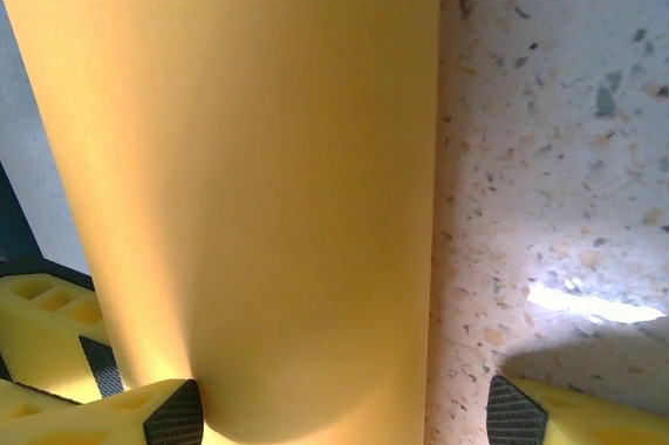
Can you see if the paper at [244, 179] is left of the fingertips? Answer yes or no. yes
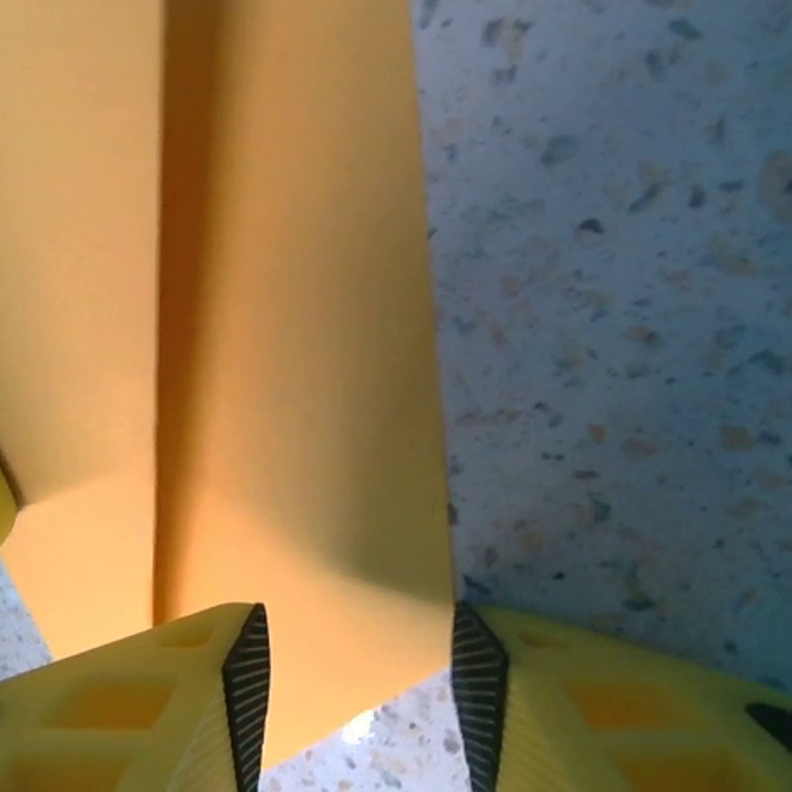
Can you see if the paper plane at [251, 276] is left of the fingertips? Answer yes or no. yes
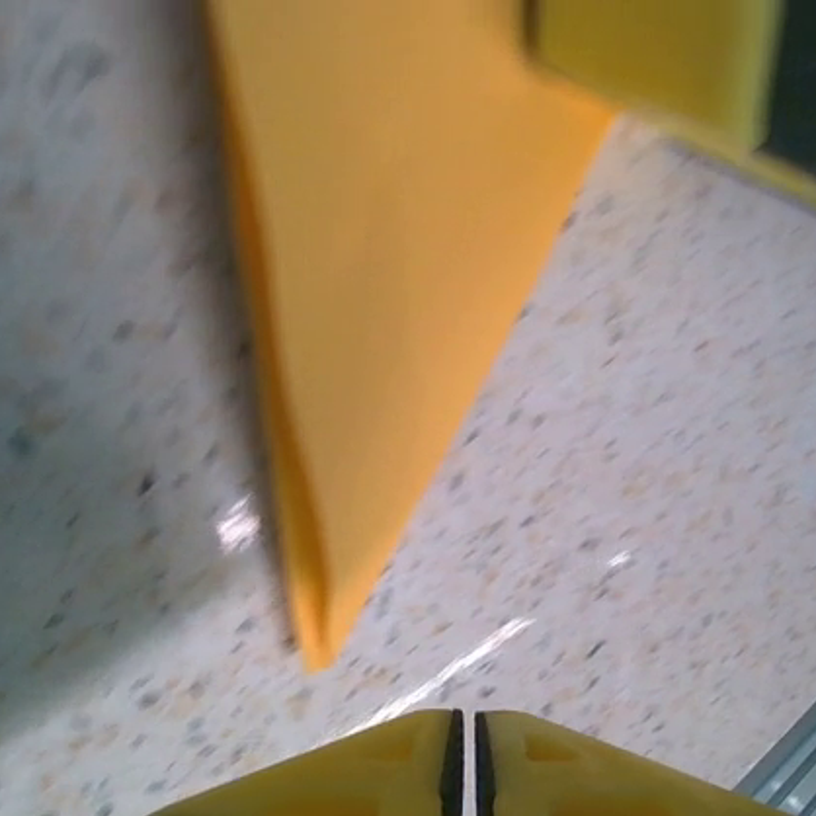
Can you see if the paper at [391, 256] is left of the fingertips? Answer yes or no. yes
